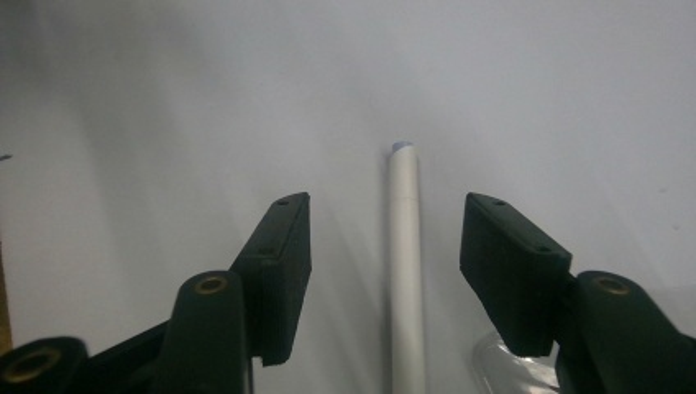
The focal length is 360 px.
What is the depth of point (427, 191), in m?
0.17
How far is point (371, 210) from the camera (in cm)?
16.5
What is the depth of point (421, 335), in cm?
14.3
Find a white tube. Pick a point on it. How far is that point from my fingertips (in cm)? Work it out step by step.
Where the fingertips would meet: pixel (376, 224), depth ≈ 11.2 cm
White tube: pixel (404, 220), depth ≈ 15.3 cm
Forward = object depth - fingertip depth = 15.3 - 11.2 = 4.1 cm
Right of the fingertips ≈ 1.6 cm
Down from the fingertips ≈ 0.2 cm
Distance = √(forward² + right² + down²) = √(4.1² + 1.6² + 0.2²) = 4.4 cm
